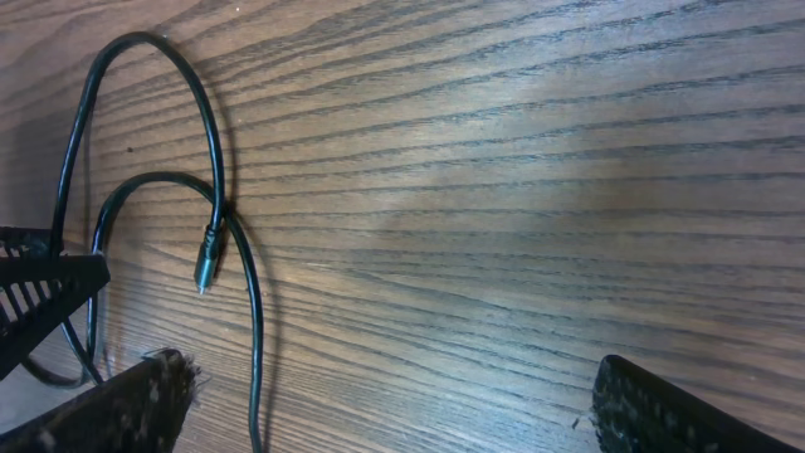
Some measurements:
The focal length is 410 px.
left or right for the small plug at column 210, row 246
Left, I think.
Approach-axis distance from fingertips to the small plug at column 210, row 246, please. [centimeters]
Around 10.5 cm forward.
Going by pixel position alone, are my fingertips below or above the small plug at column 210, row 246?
In the frame, the fingertips are below the small plug at column 210, row 246.
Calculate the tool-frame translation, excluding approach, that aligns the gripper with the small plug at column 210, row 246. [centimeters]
It's 9.3 cm left and 2.1 cm down in the gripper's frame.
